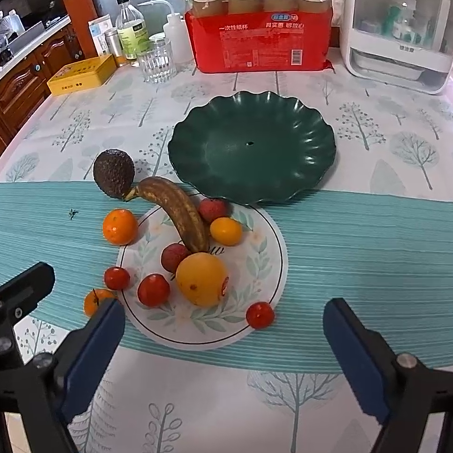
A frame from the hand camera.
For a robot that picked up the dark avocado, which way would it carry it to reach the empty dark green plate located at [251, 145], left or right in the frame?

Right

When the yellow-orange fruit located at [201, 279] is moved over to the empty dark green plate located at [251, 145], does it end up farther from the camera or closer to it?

Farther

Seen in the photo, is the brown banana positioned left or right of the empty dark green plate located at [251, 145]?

Left

